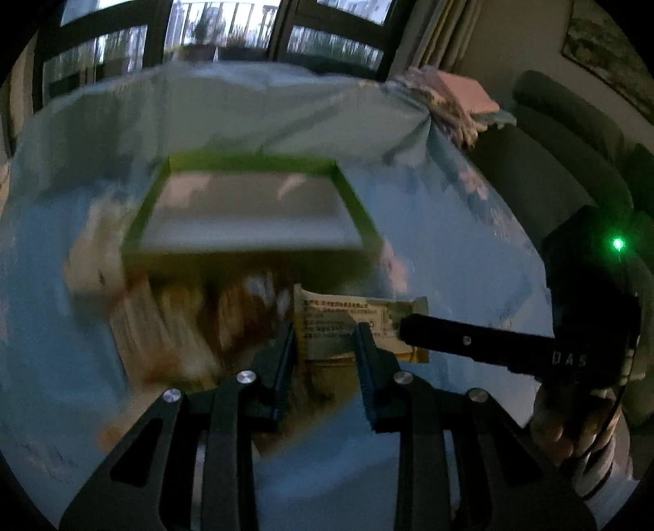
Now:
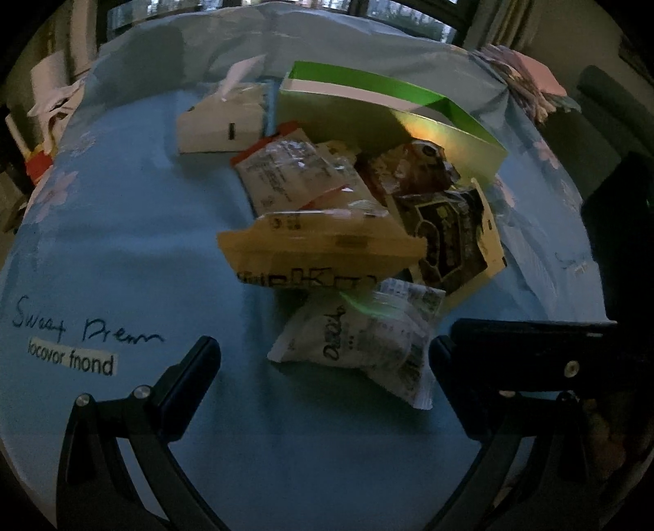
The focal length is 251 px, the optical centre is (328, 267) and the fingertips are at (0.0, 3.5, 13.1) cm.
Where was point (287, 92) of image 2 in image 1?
[126, 253]
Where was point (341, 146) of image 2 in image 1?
[183, 293]
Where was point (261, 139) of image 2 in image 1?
[123, 286]
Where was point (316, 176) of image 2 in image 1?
[153, 341]
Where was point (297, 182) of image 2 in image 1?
[141, 348]
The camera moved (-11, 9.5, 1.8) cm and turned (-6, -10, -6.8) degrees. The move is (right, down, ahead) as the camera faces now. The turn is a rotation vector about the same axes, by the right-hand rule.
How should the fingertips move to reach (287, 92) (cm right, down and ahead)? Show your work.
Match in image 1: (126, 253)
Lens distortion: too large to triangulate
Depth ≈ 17.4 cm
Right of the camera ≈ -3.5 cm
Down from the camera ≈ -14.9 cm
Offset = (right, down, depth) - fingertips = (-3.5, -14.9, 17.4) - (0.0, 3.5, 13.1) = (-3.5, -18.4, 4.3) cm
Is that point where the fingertips would close? no
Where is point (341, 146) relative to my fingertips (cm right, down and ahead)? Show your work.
Match in image 1: (183, 293)
Lens distortion: too large to triangulate
Depth ≈ 20.7 cm
Right of the camera ≈ 1.2 cm
Down from the camera ≈ -10.9 cm
Offset = (right, down, depth) - fingertips = (1.2, -10.9, 20.7) - (0.0, 3.5, 13.1) = (1.2, -14.4, 7.6) cm
Is that point where the fingertips would close? no
